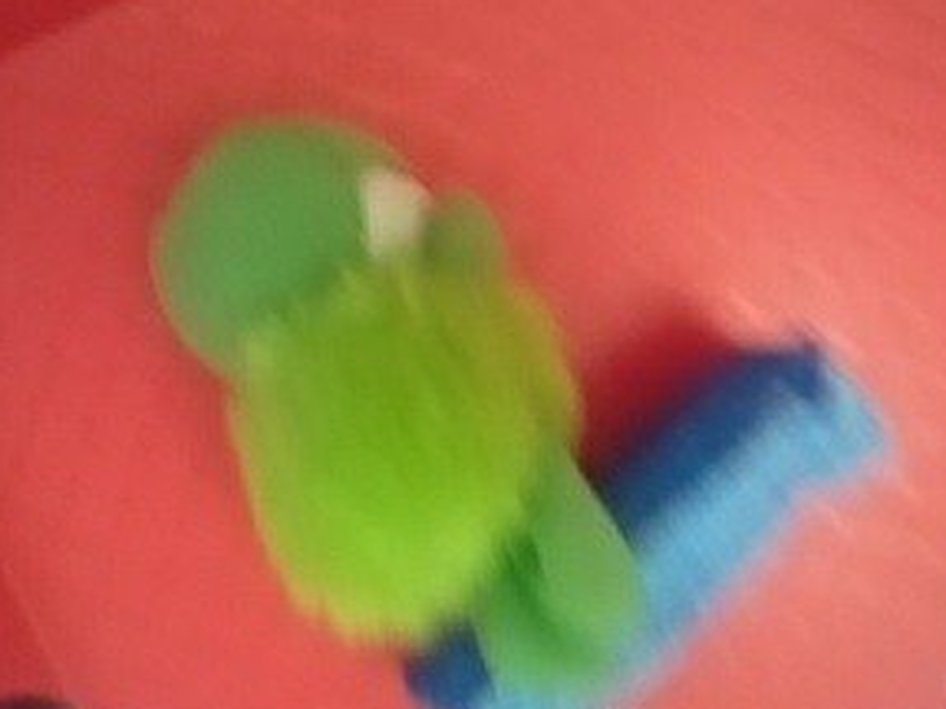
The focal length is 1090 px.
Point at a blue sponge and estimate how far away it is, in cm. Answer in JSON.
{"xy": [776, 427], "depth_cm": 13.2}
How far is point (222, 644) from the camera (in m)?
0.158
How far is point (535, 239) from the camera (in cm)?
15.8
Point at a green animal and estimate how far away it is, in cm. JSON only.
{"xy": [380, 351], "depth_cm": 11.9}
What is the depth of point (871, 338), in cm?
16.6
